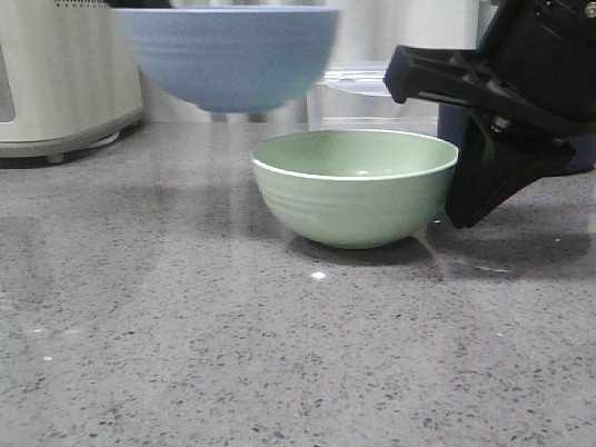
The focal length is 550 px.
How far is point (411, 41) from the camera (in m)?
0.745
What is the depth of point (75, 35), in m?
0.522
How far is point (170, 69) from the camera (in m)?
0.296
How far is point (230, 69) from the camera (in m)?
0.299
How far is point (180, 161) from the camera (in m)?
0.764
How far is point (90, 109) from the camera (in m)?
0.554
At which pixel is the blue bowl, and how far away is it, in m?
(221, 60), 0.294 m
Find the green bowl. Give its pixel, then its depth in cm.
(347, 188), 29.1 cm
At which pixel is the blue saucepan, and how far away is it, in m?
(453, 126), 0.517 m
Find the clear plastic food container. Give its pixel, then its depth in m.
(347, 99), 0.750 m
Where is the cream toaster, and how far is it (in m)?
(70, 80), 0.517 m
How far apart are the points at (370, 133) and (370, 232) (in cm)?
12.5
